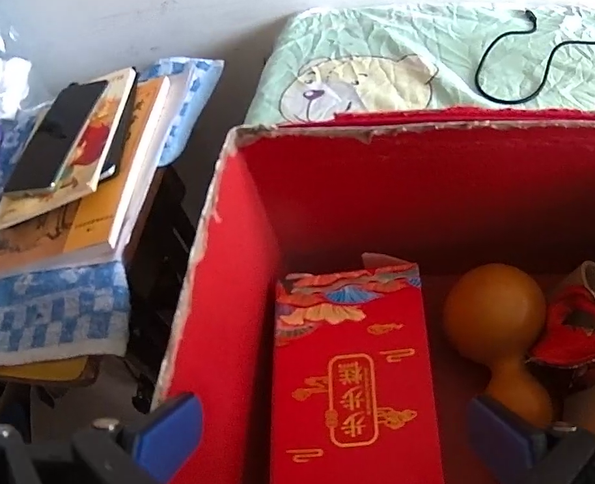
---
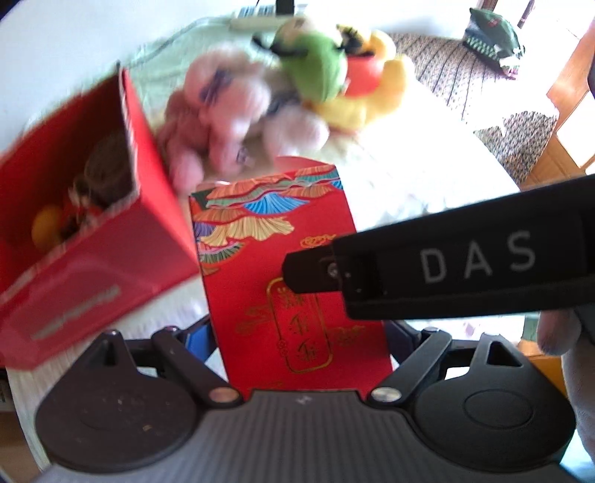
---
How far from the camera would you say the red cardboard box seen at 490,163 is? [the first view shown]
Maybe 22.5 cm.

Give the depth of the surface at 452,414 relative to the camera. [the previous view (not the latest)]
It's 25.2 cm away.

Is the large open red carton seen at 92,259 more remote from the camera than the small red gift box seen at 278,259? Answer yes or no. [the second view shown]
yes

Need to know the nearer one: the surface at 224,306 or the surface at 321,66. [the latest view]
The surface at 224,306 is in front.

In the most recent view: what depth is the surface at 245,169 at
About 29.5 cm from the camera.

